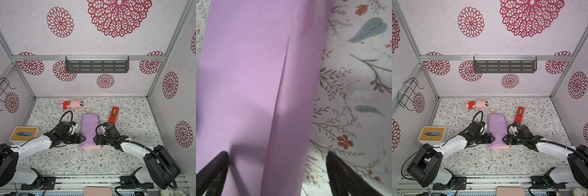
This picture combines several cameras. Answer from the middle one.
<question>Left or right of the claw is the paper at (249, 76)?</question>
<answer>Compared with the jaws, the paper at (249, 76) is off to the left.</answer>
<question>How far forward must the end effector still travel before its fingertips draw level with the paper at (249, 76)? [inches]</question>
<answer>The fingertips would draw level with the paper at (249, 76) after a forward move of 0.9 in.</answer>
